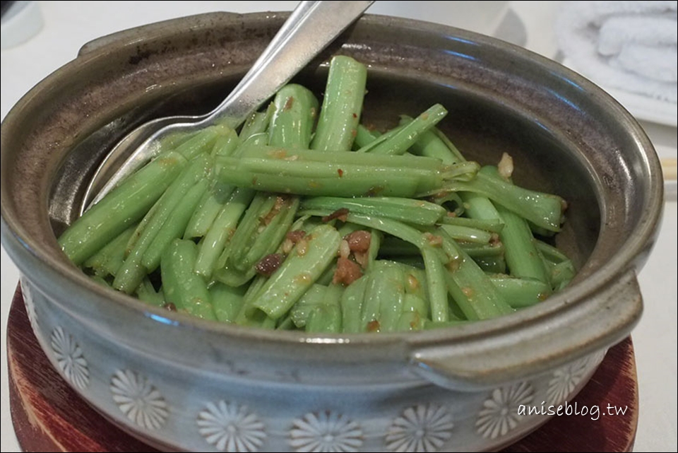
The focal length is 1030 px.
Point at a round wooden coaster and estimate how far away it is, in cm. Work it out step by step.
Pixel: (92, 432)
Edge pixels: (11, 398), (634, 415)
Size in pixels = sqrt((634 - 11)^2 + (415 - 398)^2) = 623 px
Physical size: about 19.7 cm
Distance from the camera = focal length * physical size / size in pixels = 1030 * 19.7 / 623 = 32.6 cm
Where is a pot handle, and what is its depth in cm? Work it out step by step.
Pixel: (534, 341)
Edge pixels: (424, 377), (640, 305)
Size in pixels = sqrt((640 - 424)^2 + (377 - 305)^2) = 228 px
Physical size: about 5.9 cm
Distance from the camera = focal length * physical size / size in pixels = 1030 * 5.9 / 228 = 26.7 cm
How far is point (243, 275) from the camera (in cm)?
33.9
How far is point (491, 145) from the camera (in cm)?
41.0
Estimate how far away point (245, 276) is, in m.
0.339
